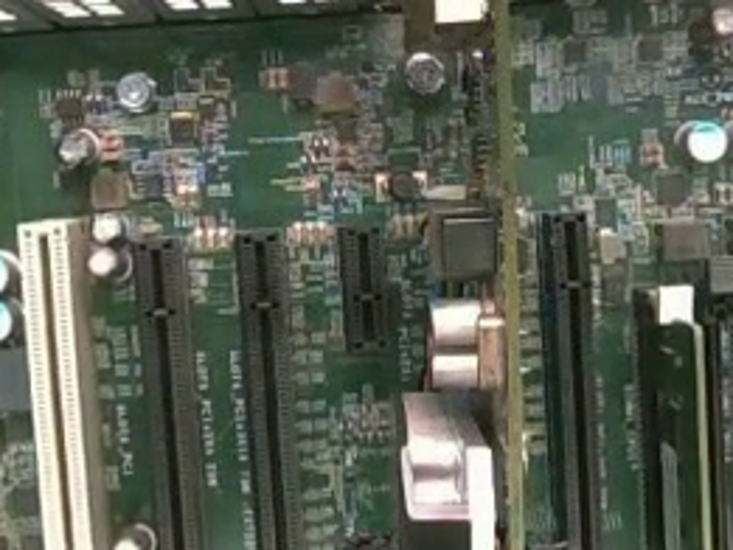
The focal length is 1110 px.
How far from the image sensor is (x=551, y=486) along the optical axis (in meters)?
0.230

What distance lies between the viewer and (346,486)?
232 millimetres

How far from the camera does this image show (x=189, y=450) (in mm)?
229

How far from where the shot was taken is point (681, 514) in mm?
217

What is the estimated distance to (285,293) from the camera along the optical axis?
0.224 meters

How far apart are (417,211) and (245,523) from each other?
0.242 ft

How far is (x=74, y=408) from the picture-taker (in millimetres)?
218

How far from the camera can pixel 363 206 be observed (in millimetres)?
227

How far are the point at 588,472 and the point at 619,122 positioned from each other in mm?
73

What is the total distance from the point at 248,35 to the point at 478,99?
4.8 cm

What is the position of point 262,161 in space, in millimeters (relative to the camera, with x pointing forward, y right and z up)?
(226, -21, 23)

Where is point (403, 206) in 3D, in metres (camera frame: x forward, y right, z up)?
(0.227, 0.008, 0.014)

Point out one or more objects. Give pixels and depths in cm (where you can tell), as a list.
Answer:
- gpu (447, 514)
- green motherboard (220, 124): 22.5 cm

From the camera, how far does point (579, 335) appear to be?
0.225 m

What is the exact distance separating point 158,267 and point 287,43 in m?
0.052
